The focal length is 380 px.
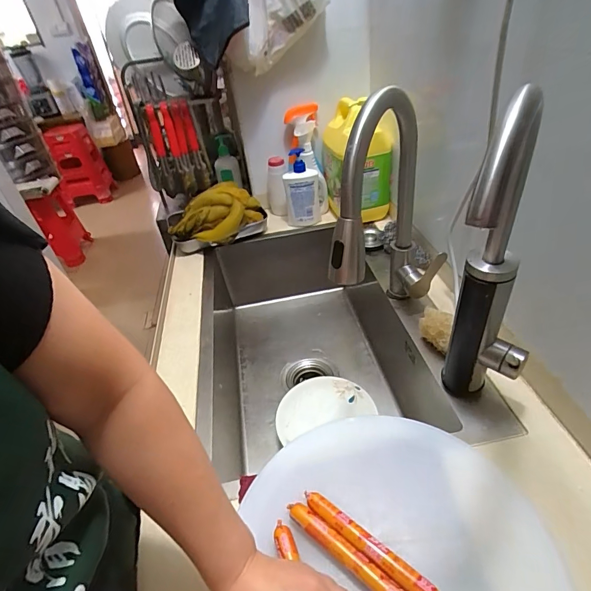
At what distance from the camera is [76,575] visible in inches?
10.60

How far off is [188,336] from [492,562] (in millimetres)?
564

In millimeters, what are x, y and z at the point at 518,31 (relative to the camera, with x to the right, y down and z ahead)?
(256, -304, 440)

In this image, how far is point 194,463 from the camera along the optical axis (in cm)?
32.8

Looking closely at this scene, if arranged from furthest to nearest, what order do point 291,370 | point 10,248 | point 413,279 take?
point 291,370 > point 413,279 > point 10,248

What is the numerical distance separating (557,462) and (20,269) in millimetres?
589

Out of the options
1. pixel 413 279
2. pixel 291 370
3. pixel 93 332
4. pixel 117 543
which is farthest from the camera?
pixel 291 370

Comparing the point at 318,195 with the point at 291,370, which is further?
the point at 318,195

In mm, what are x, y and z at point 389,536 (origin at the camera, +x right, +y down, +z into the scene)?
(106, 271, 430)

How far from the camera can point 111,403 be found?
304 millimetres

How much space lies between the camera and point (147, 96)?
1053 millimetres

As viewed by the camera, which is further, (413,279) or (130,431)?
(413,279)

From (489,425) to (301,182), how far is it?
682 mm

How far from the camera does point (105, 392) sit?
0.298m

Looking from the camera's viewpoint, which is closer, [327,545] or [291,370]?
[327,545]

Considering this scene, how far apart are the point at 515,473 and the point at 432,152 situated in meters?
0.756

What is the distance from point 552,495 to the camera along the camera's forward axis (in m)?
0.444

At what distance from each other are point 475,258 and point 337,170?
22.78 inches

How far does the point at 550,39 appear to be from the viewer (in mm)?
459

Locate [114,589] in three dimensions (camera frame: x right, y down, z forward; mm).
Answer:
(-163, 265, 346)

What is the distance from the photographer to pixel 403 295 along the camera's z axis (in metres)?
0.743

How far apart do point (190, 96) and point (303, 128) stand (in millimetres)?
338

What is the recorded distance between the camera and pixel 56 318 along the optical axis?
0.260m
